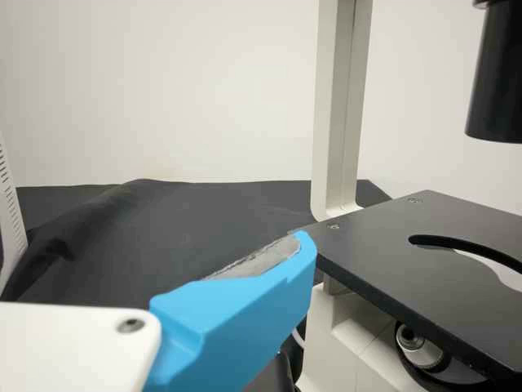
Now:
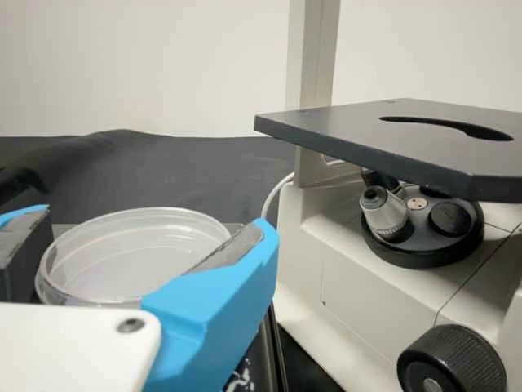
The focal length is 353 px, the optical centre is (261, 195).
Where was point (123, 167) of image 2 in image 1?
[145, 227]
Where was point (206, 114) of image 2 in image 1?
[223, 165]
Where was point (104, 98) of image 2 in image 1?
[126, 152]
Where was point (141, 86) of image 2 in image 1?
[161, 140]
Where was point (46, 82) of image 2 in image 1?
[70, 138]
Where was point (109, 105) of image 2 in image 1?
[130, 158]
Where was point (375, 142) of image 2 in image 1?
[411, 295]
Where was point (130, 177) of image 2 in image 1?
[153, 238]
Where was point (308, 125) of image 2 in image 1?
[340, 257]
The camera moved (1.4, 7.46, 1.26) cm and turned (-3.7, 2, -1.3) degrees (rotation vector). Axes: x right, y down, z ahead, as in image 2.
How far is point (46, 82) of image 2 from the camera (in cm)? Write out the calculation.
Match in image 1: (70, 138)
Lens distortion: small
Without the rotation = (70, 138) rotated by (3.7, -2, 1.3) degrees = (53, 108)
Disparity in y = 108 - 82 = 26 px
Pixels from centre = 108 - 195 = -87 px
Depth = (focal length · move down - pixels from centre · move ahead) / disparity = (353 · 7.46 - (-87) · 1.26) / 26 = (2633.38 - (-109.62)) / 26 = 2743 / 26 = 105.5 cm
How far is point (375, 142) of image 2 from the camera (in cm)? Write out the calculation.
Match in image 1: (411, 295)
Lens distortion: small
Without the rotation = (411, 295) rotated by (3.7, -2, 1.3) degrees = (392, 273)
Disparity in y = 273 - 142 = 131 px
Pixels from centre = 273 - 195 = 78 px
Depth = (focal length · move down - pixels from centre · move ahead) / disparity = (353 · 7.46 - 78 · 1.26) / 131 = (2633.38 - 98.28) / 131 = 2535.1 / 131 = 19.4 cm
